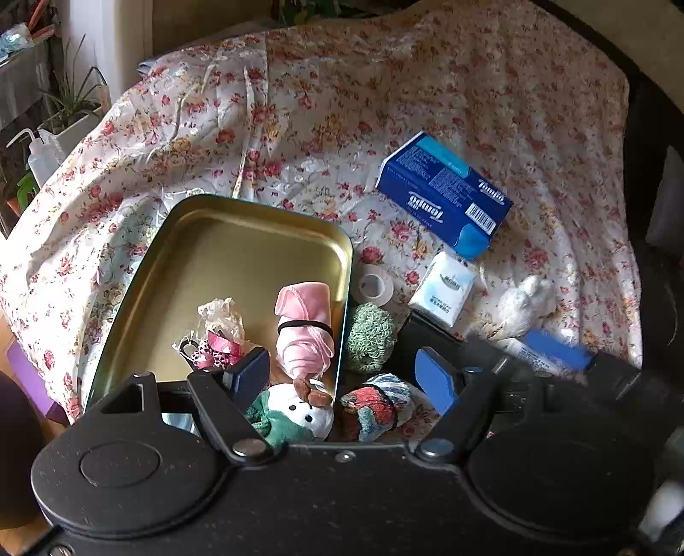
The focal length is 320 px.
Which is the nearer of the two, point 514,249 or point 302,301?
point 302,301

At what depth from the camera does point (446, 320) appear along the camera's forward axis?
327 mm

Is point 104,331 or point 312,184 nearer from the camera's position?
point 104,331

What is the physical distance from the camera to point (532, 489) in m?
0.043

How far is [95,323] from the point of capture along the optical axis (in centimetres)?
24.2

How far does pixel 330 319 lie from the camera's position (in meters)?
0.284

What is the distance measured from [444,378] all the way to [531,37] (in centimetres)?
106.3

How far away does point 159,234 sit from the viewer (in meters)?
0.285

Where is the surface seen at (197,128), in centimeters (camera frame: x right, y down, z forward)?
(-18.5, -18.8, 33.7)

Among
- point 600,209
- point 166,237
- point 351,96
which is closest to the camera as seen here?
point 166,237

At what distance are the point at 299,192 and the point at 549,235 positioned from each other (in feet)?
1.332

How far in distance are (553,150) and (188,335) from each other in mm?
788

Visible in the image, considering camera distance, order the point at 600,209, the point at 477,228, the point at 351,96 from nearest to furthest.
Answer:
the point at 477,228 → the point at 351,96 → the point at 600,209

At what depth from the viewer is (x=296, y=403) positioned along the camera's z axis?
21.4cm

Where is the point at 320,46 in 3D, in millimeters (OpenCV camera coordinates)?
(-45, -419, 462)

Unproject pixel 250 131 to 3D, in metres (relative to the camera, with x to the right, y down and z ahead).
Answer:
(-0.123, -0.192, 0.369)

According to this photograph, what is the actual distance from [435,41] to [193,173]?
24.56 inches

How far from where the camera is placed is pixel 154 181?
342 mm

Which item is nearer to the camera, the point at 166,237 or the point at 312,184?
the point at 166,237

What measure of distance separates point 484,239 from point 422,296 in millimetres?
100

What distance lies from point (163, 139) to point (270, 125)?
0.470 ft

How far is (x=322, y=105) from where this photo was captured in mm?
394

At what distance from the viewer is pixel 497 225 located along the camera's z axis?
1.140 ft
